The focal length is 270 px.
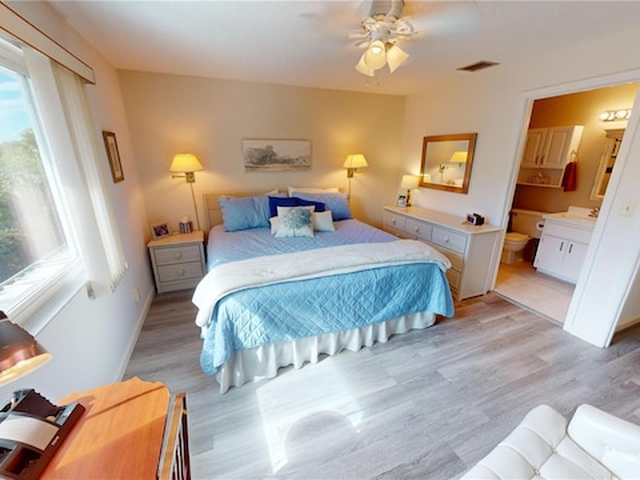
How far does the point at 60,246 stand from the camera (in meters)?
1.65

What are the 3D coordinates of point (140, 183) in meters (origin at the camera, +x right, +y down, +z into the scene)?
(-1.97, -0.62, 2.99)

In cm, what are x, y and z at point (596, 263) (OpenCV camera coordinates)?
(215, 18, 212)

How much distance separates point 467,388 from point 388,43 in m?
2.28

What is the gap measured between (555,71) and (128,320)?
13.0 ft

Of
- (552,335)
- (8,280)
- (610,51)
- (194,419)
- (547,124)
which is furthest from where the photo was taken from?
(547,124)

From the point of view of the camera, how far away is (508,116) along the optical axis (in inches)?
103

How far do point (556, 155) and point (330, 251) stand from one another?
350 cm

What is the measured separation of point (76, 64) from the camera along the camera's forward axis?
1577mm

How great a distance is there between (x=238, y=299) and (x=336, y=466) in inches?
39.9

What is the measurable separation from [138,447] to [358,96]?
3886mm

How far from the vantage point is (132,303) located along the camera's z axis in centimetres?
227

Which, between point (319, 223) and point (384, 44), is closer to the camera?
point (384, 44)

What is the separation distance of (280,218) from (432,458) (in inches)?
86.8

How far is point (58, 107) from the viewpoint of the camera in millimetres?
1361

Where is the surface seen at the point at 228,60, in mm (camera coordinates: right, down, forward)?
(-816, -1598, 2432)

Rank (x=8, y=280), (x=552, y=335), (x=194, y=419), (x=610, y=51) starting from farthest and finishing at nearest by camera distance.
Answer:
(x=552, y=335), (x=610, y=51), (x=194, y=419), (x=8, y=280)

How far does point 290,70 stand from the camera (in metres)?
2.69

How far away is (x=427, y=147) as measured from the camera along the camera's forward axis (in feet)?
11.7

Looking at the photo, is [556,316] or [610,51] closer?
[610,51]

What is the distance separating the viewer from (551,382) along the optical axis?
1.85m

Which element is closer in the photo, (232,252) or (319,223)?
(232,252)

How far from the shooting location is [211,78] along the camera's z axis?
2.94m
